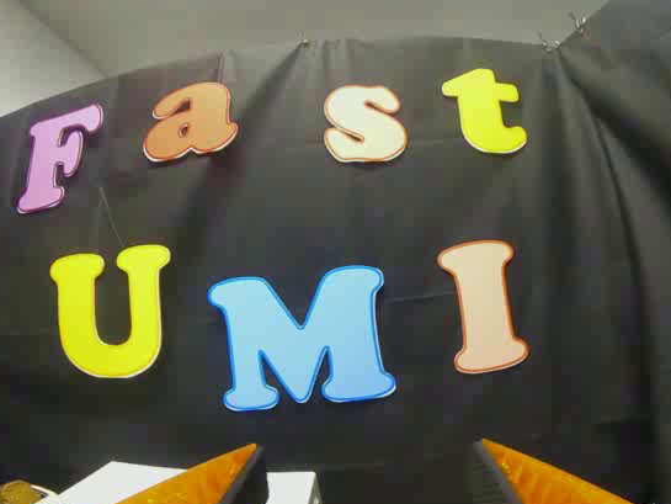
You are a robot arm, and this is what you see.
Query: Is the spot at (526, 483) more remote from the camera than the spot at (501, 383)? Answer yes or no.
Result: No
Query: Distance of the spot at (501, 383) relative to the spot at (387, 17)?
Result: 2244 millimeters
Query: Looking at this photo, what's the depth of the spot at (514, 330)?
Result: 741 millimeters
